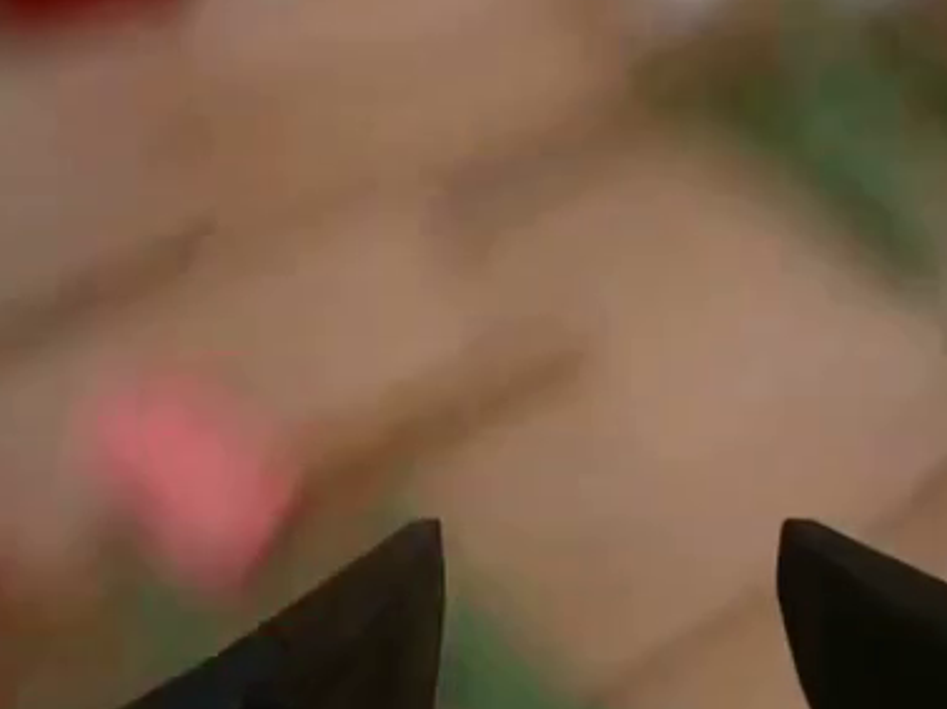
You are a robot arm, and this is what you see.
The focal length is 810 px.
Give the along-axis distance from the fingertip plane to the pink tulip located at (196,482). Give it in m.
0.081 m

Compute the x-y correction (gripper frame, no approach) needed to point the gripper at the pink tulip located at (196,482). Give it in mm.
94 mm left, then 27 mm down

